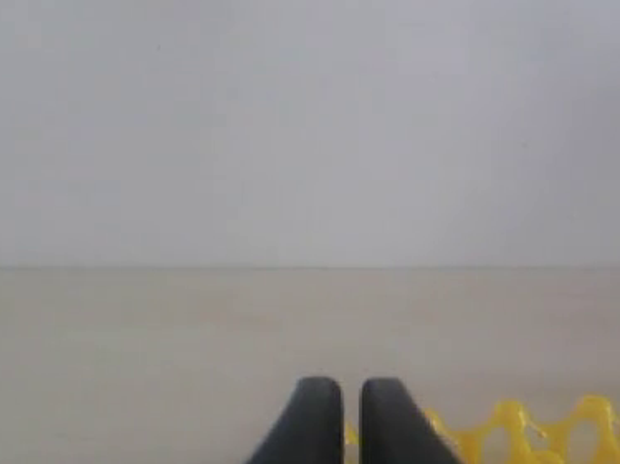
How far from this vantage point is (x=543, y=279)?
27.23 inches

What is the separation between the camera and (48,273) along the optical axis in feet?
2.306

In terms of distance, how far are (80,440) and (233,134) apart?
28.2 centimetres

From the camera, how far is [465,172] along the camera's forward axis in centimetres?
68.1

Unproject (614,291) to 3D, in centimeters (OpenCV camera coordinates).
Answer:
(25.6, 5.0, 67.2)

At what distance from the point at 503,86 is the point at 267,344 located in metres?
0.279

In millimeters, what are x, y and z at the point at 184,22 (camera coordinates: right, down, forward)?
(-94, -158, 623)

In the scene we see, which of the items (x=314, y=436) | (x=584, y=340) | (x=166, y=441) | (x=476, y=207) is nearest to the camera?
(x=314, y=436)

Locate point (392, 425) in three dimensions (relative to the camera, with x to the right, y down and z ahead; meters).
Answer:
(0.010, 0.023, 0.098)

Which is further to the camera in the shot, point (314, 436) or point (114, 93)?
point (114, 93)

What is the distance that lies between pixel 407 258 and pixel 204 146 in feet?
0.660

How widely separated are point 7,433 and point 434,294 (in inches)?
13.19

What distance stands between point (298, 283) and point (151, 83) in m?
0.199

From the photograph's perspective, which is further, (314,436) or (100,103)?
(100,103)

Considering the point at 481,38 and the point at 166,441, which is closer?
the point at 166,441

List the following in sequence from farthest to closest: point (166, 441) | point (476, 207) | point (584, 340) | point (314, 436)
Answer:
point (476, 207) > point (584, 340) > point (166, 441) > point (314, 436)

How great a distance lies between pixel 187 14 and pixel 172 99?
69mm

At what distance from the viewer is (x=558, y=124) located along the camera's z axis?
66.6 cm

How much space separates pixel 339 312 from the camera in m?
0.632

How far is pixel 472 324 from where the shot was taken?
24.13 inches

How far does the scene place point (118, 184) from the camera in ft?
2.244

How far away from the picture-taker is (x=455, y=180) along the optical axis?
2.245 feet

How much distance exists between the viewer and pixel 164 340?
23.26 inches
